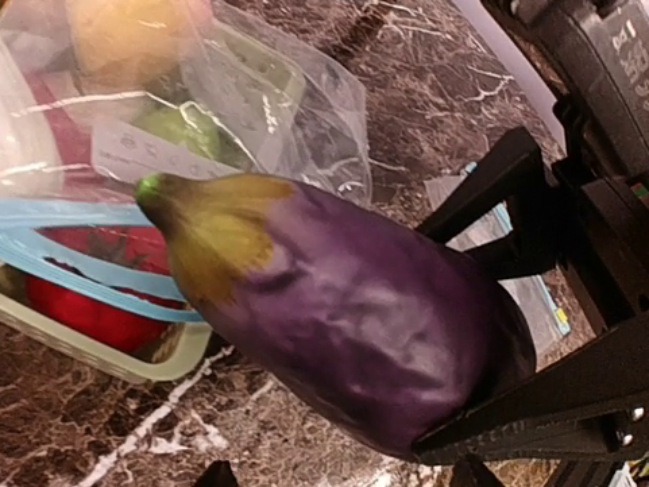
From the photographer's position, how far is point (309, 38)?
435 mm

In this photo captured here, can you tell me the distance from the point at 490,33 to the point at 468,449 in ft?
2.430

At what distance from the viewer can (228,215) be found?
4.13 inches

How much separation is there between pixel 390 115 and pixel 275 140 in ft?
0.744

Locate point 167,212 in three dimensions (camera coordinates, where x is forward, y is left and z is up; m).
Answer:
(0.105, 0.037, 0.007)

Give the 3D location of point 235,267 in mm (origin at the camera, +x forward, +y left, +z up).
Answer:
(103, 20, -5)

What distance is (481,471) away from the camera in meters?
0.081

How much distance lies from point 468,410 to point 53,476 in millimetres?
207

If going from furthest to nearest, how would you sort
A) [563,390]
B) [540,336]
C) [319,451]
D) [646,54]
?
[540,336], [319,451], [563,390], [646,54]

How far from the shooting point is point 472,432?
4.44 inches

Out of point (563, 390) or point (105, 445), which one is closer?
point (563, 390)

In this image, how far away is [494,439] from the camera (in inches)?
4.45

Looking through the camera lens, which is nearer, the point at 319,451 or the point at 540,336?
the point at 319,451

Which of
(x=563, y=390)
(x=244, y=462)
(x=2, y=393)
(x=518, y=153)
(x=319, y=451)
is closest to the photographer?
(x=563, y=390)

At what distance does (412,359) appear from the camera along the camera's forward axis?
113 millimetres

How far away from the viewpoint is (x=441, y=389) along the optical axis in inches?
4.54

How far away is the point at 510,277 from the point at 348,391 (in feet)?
0.344

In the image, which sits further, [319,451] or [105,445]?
[319,451]

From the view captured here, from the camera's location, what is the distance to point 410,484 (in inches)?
11.13

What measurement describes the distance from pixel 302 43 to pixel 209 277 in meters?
0.377

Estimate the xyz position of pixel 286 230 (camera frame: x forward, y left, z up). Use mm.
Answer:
(106, 9, 3)

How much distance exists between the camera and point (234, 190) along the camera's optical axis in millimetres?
109

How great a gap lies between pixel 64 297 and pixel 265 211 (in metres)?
0.122
